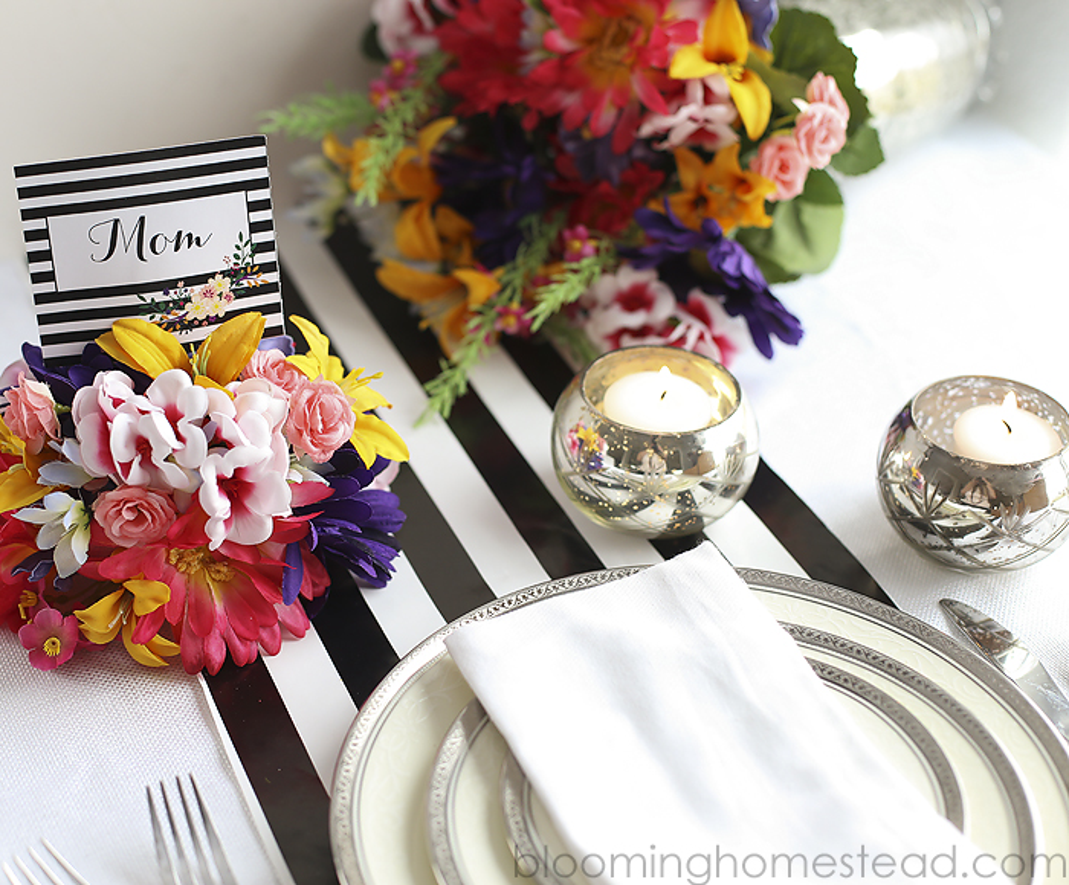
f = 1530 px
object width the black and white striped place card @ column 150, row 240 (mm): 91
sensor-to-white tea light candle @ column 658, row 403 distance (mm): 604
line length the black and white striped place card @ column 150, row 240 to the green foliage sprig @ column 489, row 313 (mm): 208
the mercury glass votive holder @ column 654, row 456 aperture needed (mm): 81
required jaw opening for the white folded napkin (mm): 101
the green foliage sprig @ column 489, row 313 depth estimate (mm): 735
